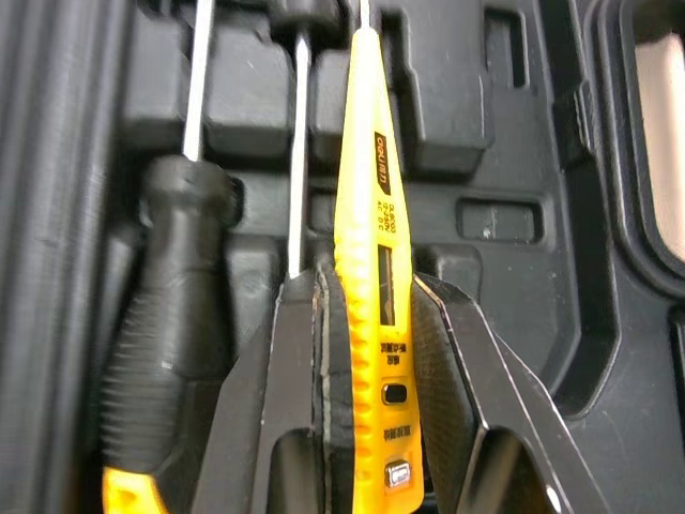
Operator: Determine whether the surface at [653, 236] is positioned farther from the camera than the surface at [384, 464]. Write 1 for yes and 0 for no.
Robot: 1
Operator: Could you estimate how much farther the surface at [283, 176] is from the camera than the surface at [72, 319], in centimeters? A rough figure will do.
Robot: 3
Operator: Is the separation between the surface at [515, 200] and the camera under 5 cm? Write 1 for yes and 0 for no.
Robot: 0
Operator: need distance the surface at [384, 464] to the surface at [283, 176]
In centimeters, please. A rough figure will do.
Robot: 8
